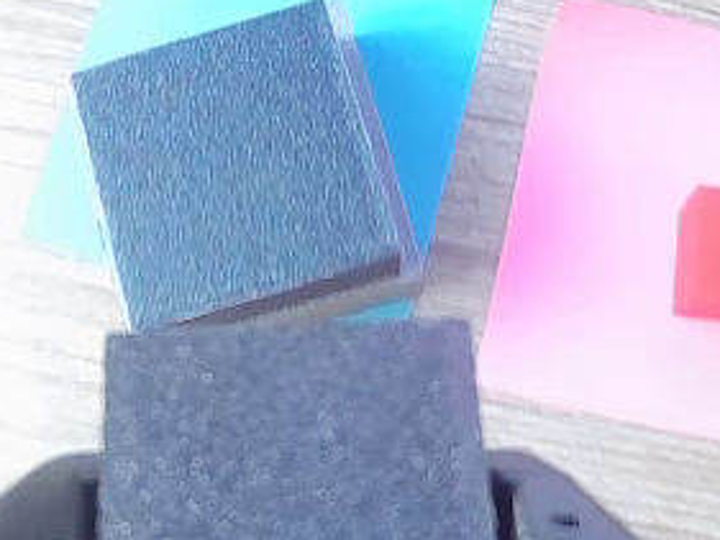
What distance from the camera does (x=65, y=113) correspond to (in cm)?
32.2

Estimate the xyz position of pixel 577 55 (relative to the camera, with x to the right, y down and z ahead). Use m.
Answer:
(0.079, -0.078, 0.319)

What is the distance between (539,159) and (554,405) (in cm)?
8.5

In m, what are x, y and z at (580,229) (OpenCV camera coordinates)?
(0.077, -0.014, 0.310)

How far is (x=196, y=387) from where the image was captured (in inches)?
4.60

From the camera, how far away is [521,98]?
31.7 cm

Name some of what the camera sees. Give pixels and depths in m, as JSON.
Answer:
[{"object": "dark block", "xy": [285, 479], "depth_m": 0.112}, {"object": "pink paper square", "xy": [644, 326], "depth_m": 0.304}]

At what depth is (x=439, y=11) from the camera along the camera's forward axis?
1.050 ft

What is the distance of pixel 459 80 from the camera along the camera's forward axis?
316 millimetres

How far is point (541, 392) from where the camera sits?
0.301 m

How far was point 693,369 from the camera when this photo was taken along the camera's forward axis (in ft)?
0.991

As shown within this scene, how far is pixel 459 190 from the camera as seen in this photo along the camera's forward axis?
31.2 cm
